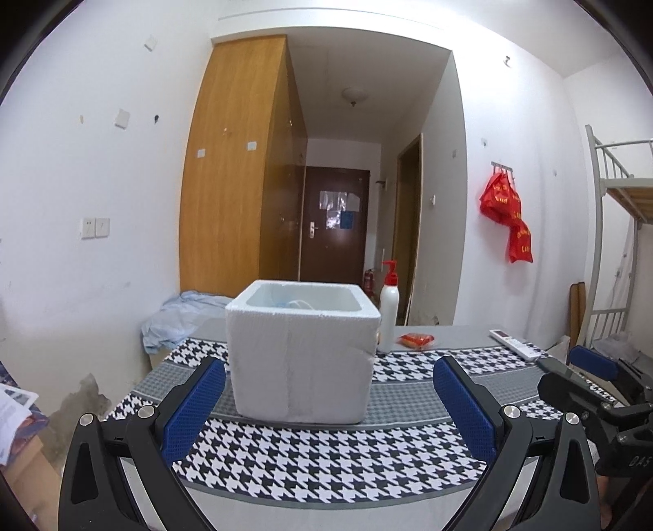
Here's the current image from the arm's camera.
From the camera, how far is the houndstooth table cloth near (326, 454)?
Roughly 0.250 meters
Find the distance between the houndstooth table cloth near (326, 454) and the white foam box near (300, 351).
Roughly 0.132 meters
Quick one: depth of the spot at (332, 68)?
Roughly 1.686 meters
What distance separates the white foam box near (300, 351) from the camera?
Roughly 0.275 meters
